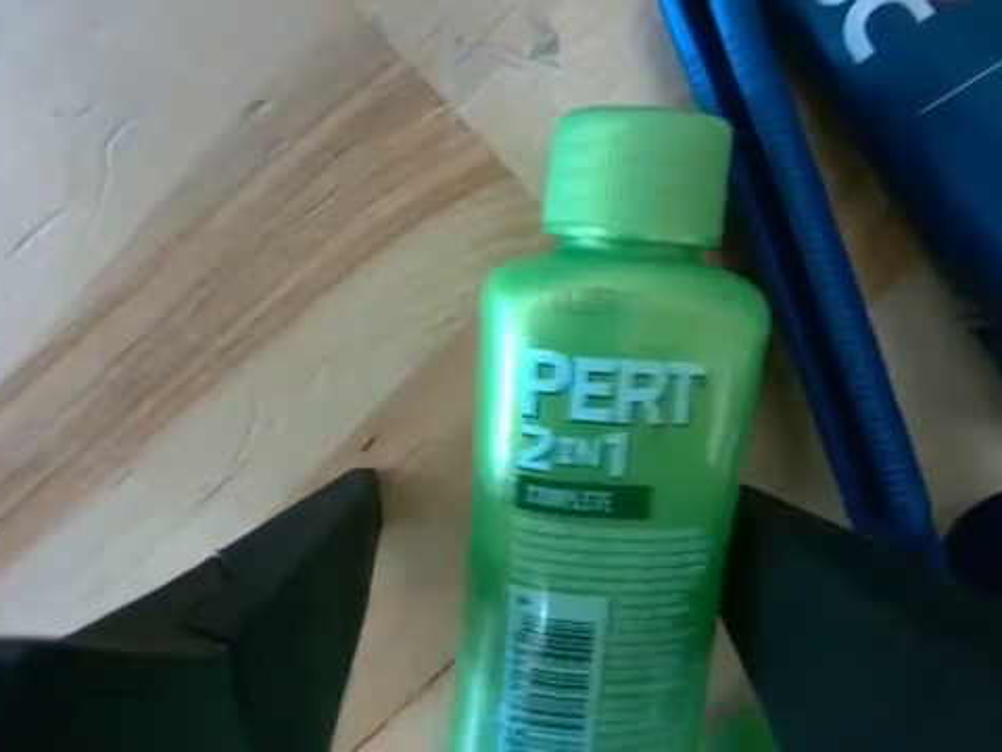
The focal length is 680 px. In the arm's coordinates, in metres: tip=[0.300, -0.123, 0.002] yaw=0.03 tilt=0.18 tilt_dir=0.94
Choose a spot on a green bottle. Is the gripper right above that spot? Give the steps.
Green bottle: pixel (618, 460)
Going straight down, the gripper lands at: (540, 500)
Error right in the image ≈ 0.003 m
Error up in the image ≈ 0.017 m
Image right, in the arm's axes = (cos(yaw), sin(yaw)) = (cos(0.03), sin(0.03)) = (1.000, 0.030)
Image up, in the arm's axes = (-sin(yaw), cos(yaw)) = (-0.030, 1.000)
Move = error right · image right + error up · image up = 0.003 · (1.000, 0.030) + 0.017 · (-0.030, 1.000) = (0.002, 0.017) m
Target = tip + move = (0.300, -0.123) + (0.002, 0.017) = (0.302, -0.106) m
Distance to move = √(0.002² + 0.017²) = 0.017 m
Lined up (within 0.02 m)? 0.017 < 0.02, so yes
